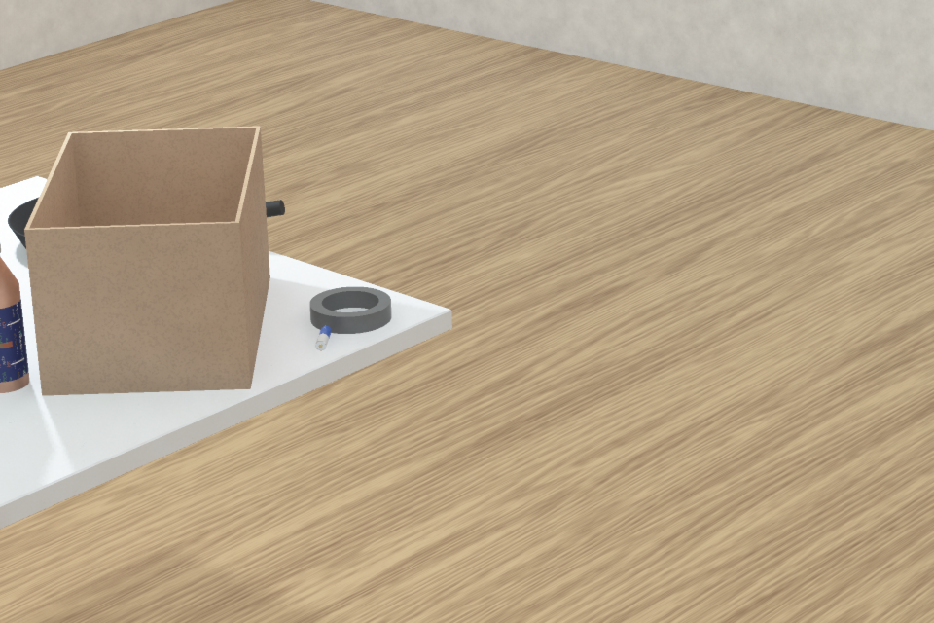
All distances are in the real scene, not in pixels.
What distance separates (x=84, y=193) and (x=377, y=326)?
0.463 m

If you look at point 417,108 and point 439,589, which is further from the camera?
point 417,108

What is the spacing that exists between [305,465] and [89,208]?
4.642ft

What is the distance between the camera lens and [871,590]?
4.167 metres

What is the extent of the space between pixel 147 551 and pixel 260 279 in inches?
50.05

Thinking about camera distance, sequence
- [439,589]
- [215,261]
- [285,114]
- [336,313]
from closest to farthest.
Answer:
[215,261]
[336,313]
[439,589]
[285,114]

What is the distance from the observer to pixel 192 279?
2994mm

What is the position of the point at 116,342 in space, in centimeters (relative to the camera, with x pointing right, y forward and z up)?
(-43.2, 302.4, -3.8)

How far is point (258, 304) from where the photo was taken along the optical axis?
3196mm

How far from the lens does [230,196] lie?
3.350 meters

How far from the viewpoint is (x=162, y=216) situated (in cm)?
336.1

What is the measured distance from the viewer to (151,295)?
300.1 cm

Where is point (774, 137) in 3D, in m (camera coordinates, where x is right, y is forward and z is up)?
(0.807, 6.430, 0.455)

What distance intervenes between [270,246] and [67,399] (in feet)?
9.083

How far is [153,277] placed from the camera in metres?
2.992

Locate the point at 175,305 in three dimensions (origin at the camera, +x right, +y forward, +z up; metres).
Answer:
(-0.357, 3.006, 0.008)

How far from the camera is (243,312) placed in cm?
301.1

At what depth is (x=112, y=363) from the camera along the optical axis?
3.035 m

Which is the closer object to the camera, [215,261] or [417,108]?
[215,261]

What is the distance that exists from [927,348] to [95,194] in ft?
7.570

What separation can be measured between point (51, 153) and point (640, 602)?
287.4 cm

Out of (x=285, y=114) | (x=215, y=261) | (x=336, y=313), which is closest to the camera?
(x=215, y=261)

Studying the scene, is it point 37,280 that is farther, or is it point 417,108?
point 417,108
